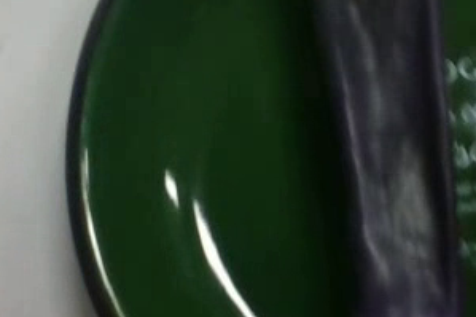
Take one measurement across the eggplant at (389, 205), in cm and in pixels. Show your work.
Actual size ~ 2.9 cm
Opposite edges: (348, 209), (454, 200)
Size in the image = sqrt((454 - 348)**2 + (209 - 200)**2) = 106 px
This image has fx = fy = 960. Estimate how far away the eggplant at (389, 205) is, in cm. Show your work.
Distance = focal length * actual size / size in the image = 960 * 2.9 / 106 = 26.3 cm
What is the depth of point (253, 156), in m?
0.30
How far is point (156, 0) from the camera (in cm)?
30.0
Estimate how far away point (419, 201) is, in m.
0.26
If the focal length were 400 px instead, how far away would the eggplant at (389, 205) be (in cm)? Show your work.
Distance = focal length * actual size / size in the image = 400 * 2.9 / 106 = 10.9 cm
